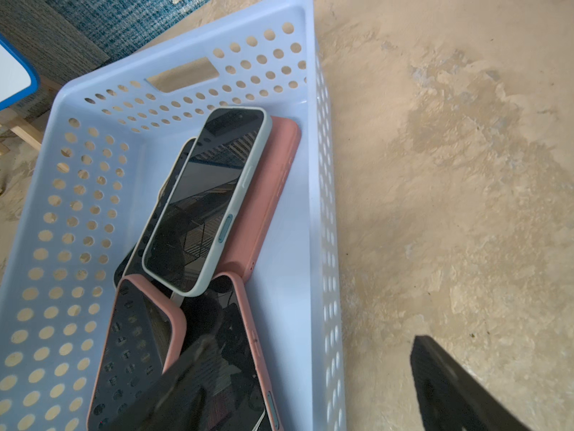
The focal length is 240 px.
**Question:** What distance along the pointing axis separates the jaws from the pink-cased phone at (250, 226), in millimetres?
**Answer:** 124 mm along the approach axis.

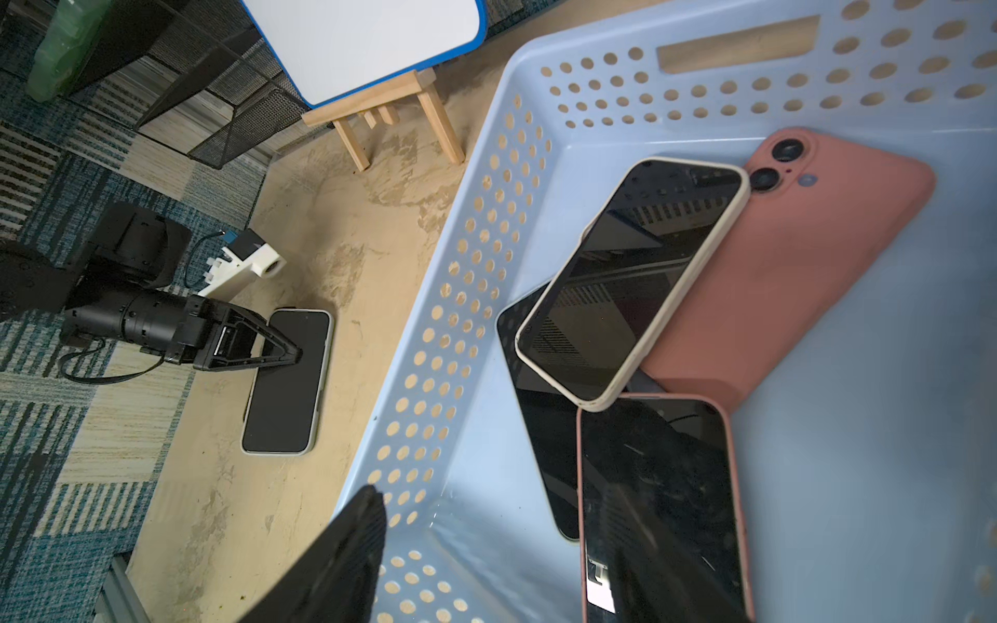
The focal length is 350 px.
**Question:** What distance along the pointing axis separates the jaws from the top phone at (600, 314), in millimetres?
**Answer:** 131 mm along the approach axis.

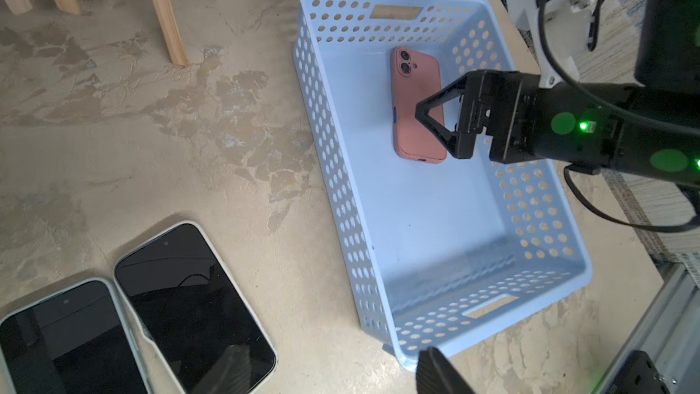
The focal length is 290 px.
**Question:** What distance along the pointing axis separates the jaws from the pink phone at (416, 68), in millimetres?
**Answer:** 350 mm along the approach axis.

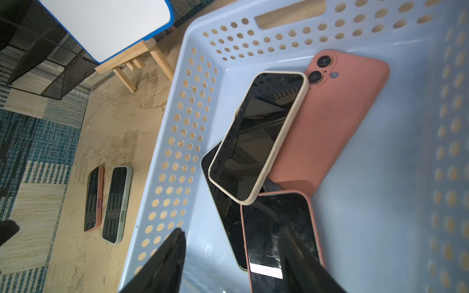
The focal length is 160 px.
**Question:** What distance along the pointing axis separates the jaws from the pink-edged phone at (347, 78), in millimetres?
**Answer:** 120 mm along the approach axis.

